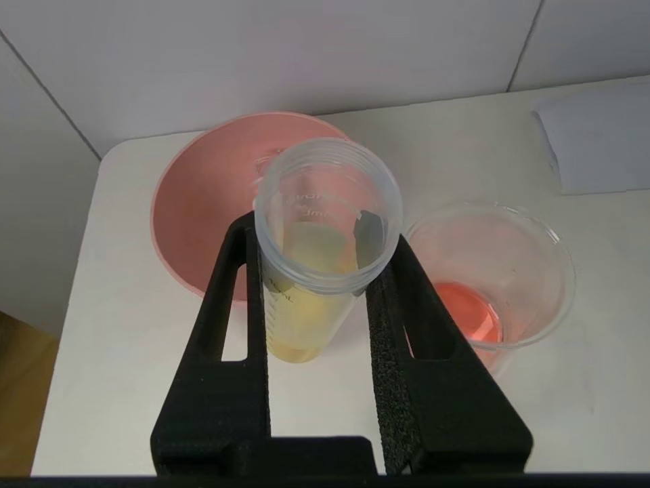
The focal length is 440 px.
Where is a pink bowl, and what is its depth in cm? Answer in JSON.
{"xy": [206, 188], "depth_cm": 34.2}
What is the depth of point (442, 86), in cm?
38.7
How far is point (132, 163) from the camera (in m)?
0.424
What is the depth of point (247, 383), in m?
0.076
